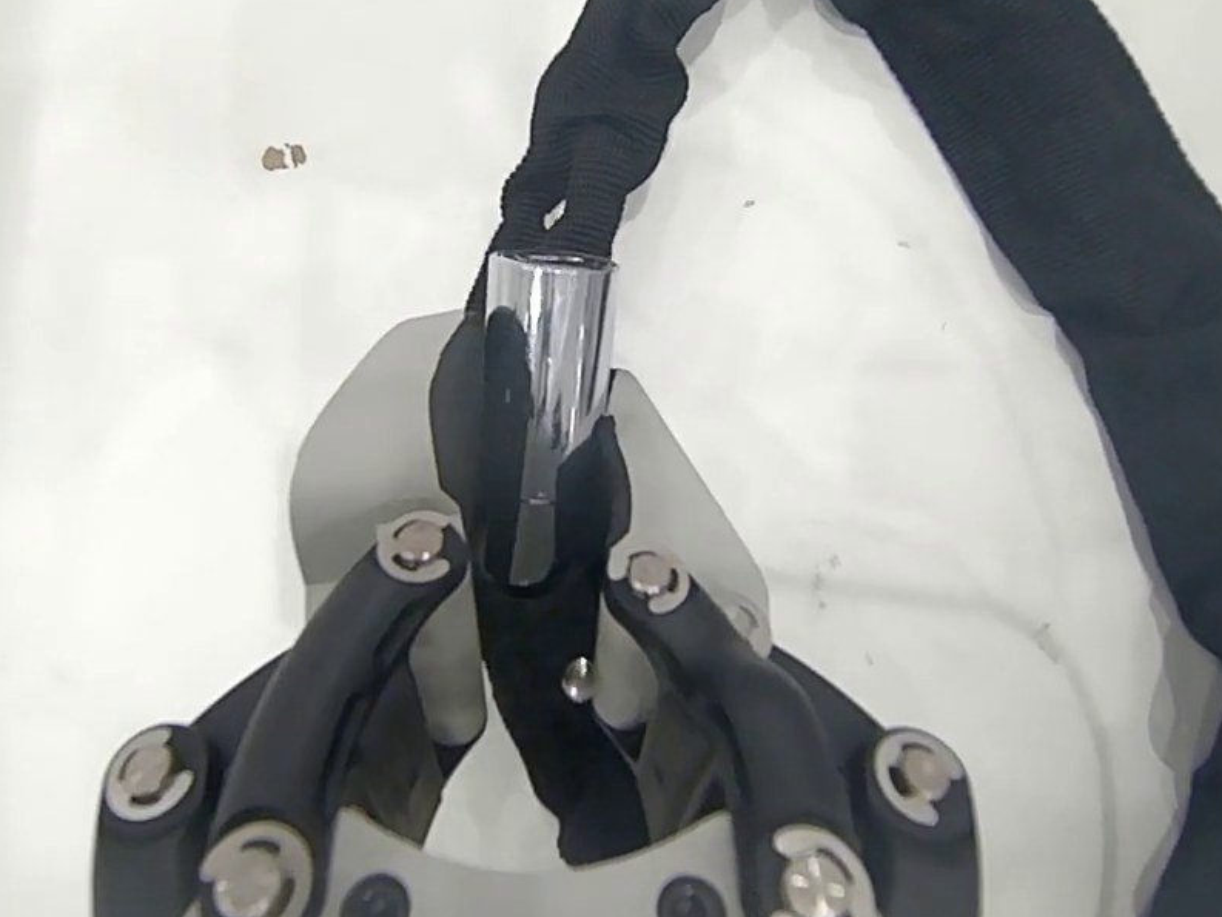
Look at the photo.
true width of the shiny silver cylindrical lock at (549, 309)	16 mm
length estimate for the shiny silver cylindrical lock at (549, 309)	47 mm
